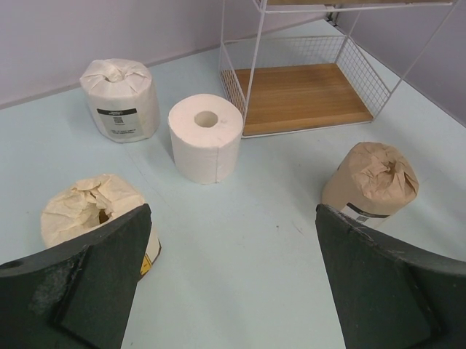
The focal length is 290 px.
Question: To keep a tool well away from the bare white roll at (204, 123), on which side of the labelled roll at (96, 200) should it wait, right or left in the image?
Answer: left

Question: Ranked by vertical place in the image, with rank 1 nearest the top edge, which of the labelled roll at (96, 200) or the bare white roll at (204, 123) has the lower-numbered rank?
Answer: the bare white roll

Question: If the gripper slid straight sideways into the bare white roll at (204, 123), which side of the bare white roll at (204, 123), as the camera sees it, would not take the hit, right or left?
Answer: left

